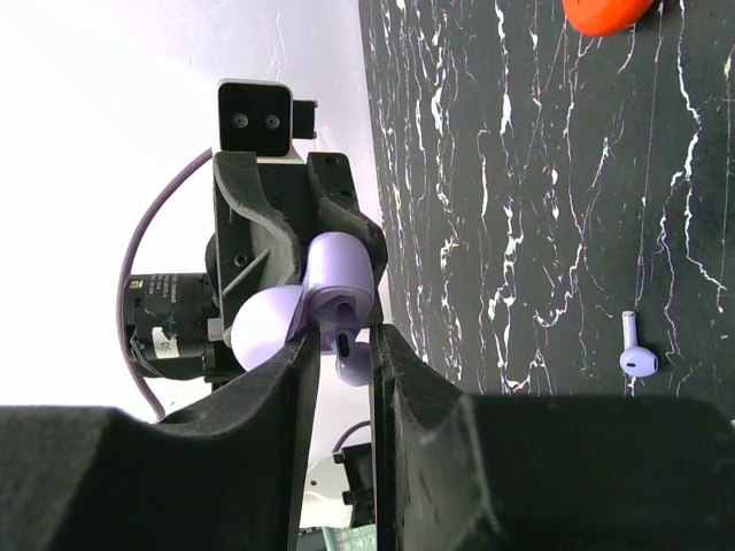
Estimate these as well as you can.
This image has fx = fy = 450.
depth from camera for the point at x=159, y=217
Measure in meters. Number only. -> 0.666
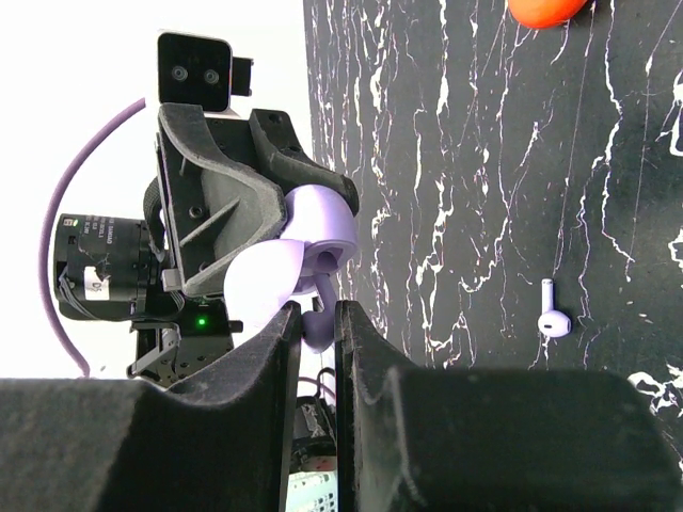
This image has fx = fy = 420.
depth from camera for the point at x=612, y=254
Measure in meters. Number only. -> 0.205
